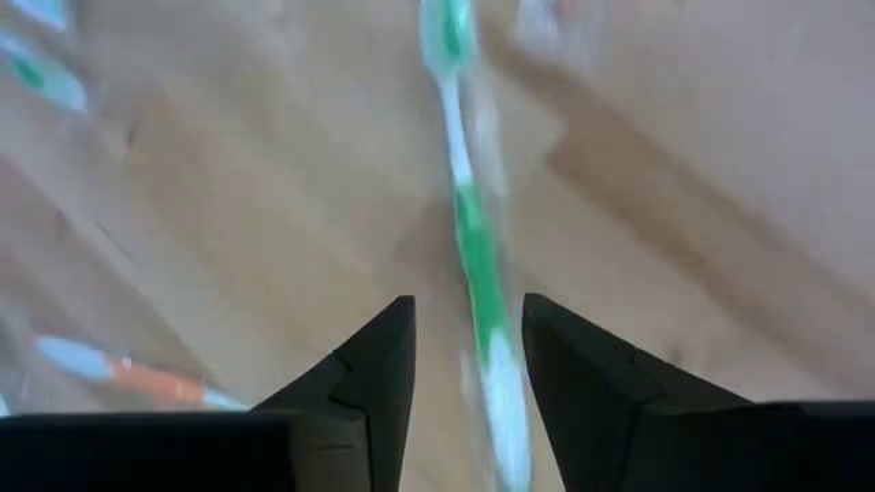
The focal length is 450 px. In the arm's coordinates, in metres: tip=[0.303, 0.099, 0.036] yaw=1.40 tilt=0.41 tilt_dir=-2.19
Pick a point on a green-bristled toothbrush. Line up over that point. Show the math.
Green-bristled toothbrush: pixel (447, 25)
Going straight down, the gripper lands at: (515, 274)
Error right in the image ≈ -0.024 m
Error up in the image ≈ 0.081 m
Image right, in the arm's axes = (cos(yaw), sin(yaw)) = (cos(1.40), sin(1.40)) = (0.170, 0.985)
Image up, in the arm's axes = (-sin(yaw), cos(yaw)) = (-0.985, 0.170)
Move = error right × image right + error up × image up = -0.024 × (0.170, 0.985) + 0.081 × (-0.985, 0.170) = (-0.084, -0.010) m
Target = tip + move = (0.303, 0.099) + (-0.084, -0.010) = (0.219, 0.089) m
Distance to move = √((-0.084)² + (-0.010)²) = 0.085 m
Lined up before the move (within 0.02 m)? 0.085 ≥ 0.02, so no
